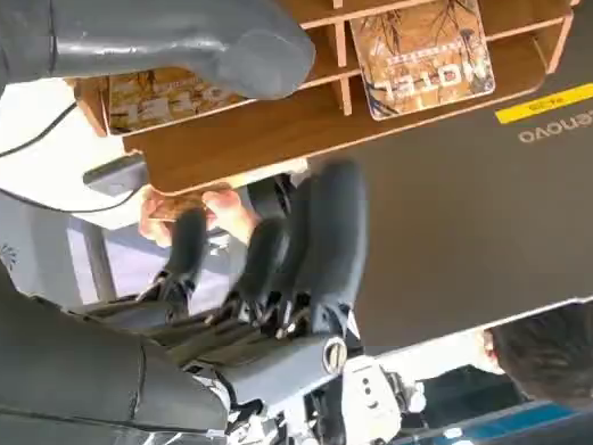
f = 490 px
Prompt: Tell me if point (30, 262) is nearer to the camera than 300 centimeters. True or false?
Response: true

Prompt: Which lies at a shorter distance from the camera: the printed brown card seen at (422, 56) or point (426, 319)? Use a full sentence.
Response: The nearer to the camera, of the printed brown card seen at (422, 56) and point (426, 319), is the printed brown card seen at (422, 56).

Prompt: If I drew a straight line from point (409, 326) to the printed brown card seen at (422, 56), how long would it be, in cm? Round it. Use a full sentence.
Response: A string stretched from point (409, 326) to the printed brown card seen at (422, 56) would measure 16 centimeters.

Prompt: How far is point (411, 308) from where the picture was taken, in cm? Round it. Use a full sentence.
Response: Along the camera's viewing axis, point (411, 308) is 30 centimeters out.

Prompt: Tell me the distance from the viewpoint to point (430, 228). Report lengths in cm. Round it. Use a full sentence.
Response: Point (430, 228) appears at a camera distance of 32 centimeters.

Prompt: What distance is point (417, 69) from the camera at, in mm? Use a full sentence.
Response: Point (417, 69) is at a depth of 212 millimeters.

